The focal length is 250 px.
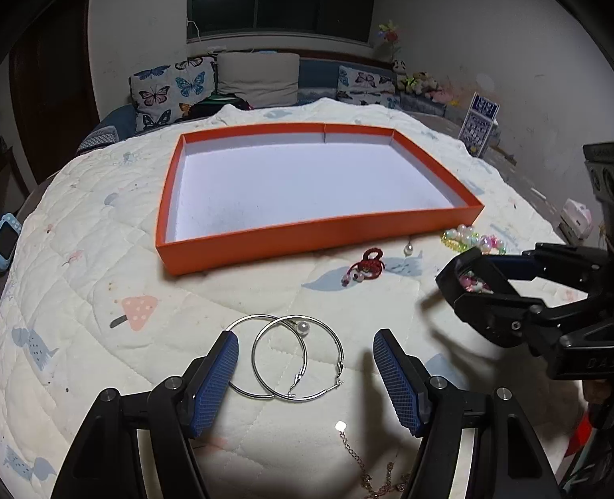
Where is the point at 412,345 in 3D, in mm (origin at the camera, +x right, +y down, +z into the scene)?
(66, 58, 134)

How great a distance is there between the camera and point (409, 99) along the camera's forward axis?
182.1cm

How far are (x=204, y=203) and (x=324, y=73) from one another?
2051 mm

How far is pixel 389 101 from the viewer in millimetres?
1779

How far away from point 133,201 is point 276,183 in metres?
0.151

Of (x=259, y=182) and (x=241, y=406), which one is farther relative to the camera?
(x=259, y=182)

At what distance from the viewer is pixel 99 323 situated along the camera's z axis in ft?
0.382

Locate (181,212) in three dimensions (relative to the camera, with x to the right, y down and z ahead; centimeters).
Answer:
(-10.9, -3.4, 19.2)

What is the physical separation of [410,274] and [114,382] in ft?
0.710

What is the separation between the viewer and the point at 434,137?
0.409 m

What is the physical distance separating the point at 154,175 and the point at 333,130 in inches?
9.20

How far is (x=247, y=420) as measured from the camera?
0.098m

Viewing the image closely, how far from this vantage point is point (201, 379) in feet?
0.245

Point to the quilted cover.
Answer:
(85, 309)

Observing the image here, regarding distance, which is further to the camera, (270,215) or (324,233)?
(270,215)

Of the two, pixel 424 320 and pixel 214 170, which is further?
pixel 214 170

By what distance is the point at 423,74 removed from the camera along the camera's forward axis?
169.6 centimetres

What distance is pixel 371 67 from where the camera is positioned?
175.8 centimetres
